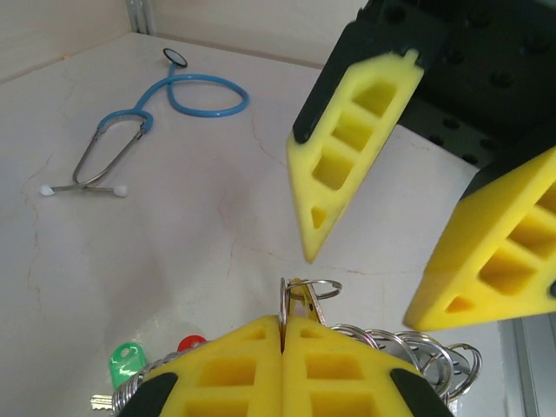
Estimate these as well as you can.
**depth check: the spot at pixel (540,239) vs the spot at pixel (215,233), which is farther
Answer in a sentence.**
The spot at pixel (215,233) is the more distant one.

**The spot at pixel (230,29) — depth? Answer in a sentence.**
The camera is 72.1 cm from the spot at pixel (230,29).

**Estimate the real-world distance between the spot at pixel (540,239) and the spot at pixel (330,178). Tell me briefly.**
5.8 cm

**How far off is the spot at pixel (215,233) from the spot at pixel (230,29)? Tell me briefly.**
Looks like 56.9 cm.

**Estimate how far from the lens the spot at pixel (330,178) is. Tell me briefly.**
Somewhere near 10.5 cm.

